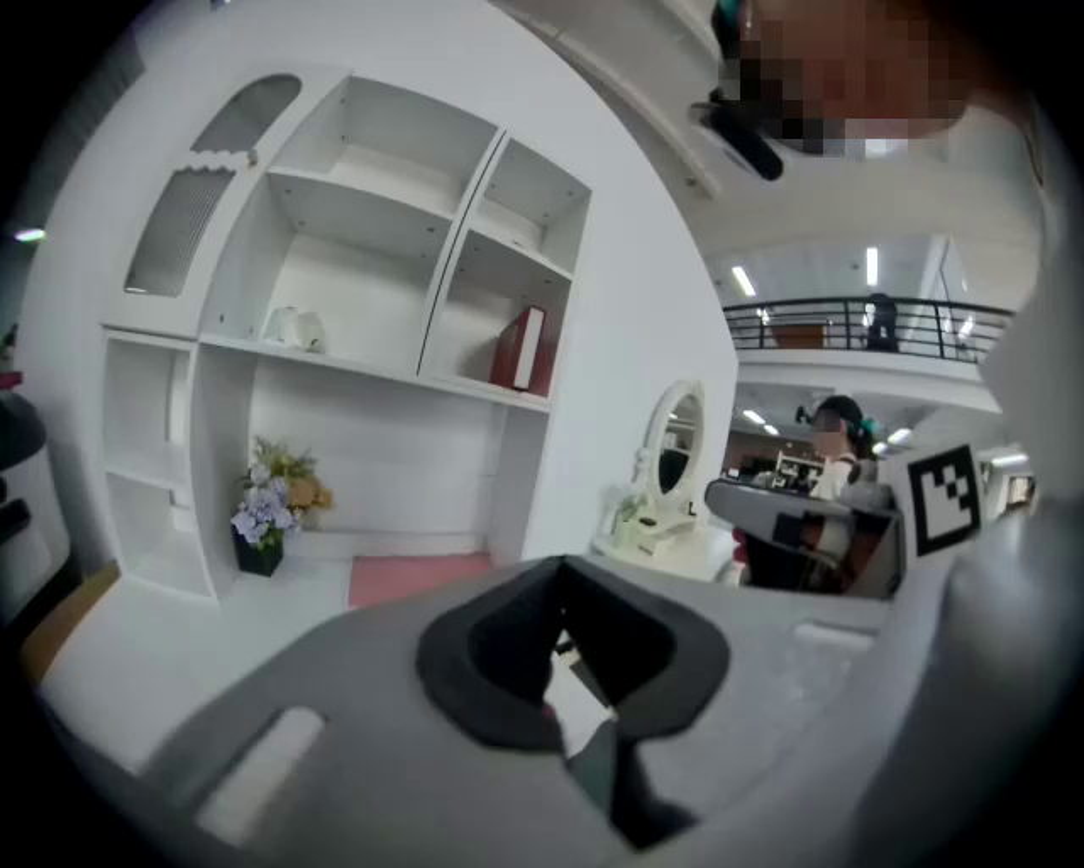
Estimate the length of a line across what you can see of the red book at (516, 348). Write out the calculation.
True size ≈ 16.8 cm
Endpoints: (507, 387), (526, 308)
Size in pixels = √((526 - 507)² + (387 - 308)²) = 81 px
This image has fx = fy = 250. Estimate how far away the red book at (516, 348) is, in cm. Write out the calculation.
Depth = focal length · true size / size in pixels = 250 · 16.8 / 81 = 51.9 cm
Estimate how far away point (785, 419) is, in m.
4.115
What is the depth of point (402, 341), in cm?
58.2
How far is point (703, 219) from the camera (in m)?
2.673
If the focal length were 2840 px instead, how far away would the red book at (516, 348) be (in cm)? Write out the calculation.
Depth = focal length · true size / size in pixels = 2840 · 16.8 / 81 = 589.0 cm
